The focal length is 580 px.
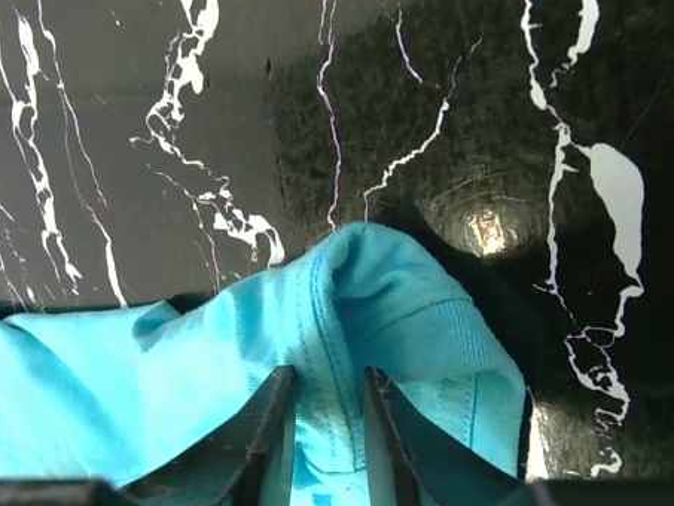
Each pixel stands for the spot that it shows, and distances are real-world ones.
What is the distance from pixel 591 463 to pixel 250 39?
0.14 meters

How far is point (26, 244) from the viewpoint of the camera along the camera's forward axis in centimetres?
29.0

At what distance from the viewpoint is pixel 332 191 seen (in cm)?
15.7

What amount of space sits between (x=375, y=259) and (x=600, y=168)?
0.05m

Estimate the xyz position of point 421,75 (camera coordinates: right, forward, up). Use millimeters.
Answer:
(19, 132, 39)

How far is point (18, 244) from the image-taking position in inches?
11.66

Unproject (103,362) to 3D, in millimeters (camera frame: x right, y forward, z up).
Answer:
(-102, 251, -48)

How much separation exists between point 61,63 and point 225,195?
0.09 m

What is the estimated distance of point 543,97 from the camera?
117mm

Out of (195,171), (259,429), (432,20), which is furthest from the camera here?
(195,171)

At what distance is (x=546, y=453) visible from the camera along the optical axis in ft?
0.45

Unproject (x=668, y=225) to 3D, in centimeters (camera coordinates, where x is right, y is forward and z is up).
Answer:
(6.2, 10.9, 0.5)

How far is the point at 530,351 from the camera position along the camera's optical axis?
0.13m

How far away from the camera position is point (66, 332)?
0.884 feet

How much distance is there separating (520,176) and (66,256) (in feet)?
0.71

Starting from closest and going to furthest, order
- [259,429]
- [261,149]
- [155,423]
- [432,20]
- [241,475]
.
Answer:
[241,475]
[259,429]
[432,20]
[261,149]
[155,423]

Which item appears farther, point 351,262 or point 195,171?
point 195,171

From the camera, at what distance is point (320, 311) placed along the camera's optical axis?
0.441 feet

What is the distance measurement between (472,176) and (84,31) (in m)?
0.15

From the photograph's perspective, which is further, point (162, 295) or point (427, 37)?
point (162, 295)

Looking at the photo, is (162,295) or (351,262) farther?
(162,295)

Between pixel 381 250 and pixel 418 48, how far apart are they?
0.149ft

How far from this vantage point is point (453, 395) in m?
0.14
